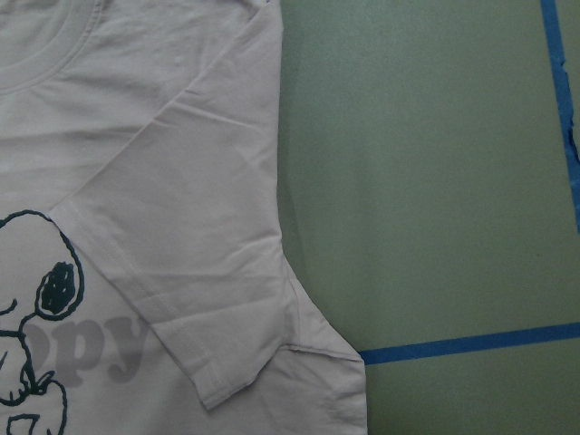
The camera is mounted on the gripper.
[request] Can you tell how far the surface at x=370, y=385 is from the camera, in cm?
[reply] 27.9 cm
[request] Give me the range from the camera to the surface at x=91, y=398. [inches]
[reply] 11.2 in
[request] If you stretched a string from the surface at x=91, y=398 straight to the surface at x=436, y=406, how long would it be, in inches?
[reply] 9.1 in
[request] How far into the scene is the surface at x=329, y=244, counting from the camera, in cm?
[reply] 28.4 cm
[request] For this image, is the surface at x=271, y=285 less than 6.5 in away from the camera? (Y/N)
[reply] N
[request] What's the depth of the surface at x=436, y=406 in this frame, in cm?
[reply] 27.6 cm
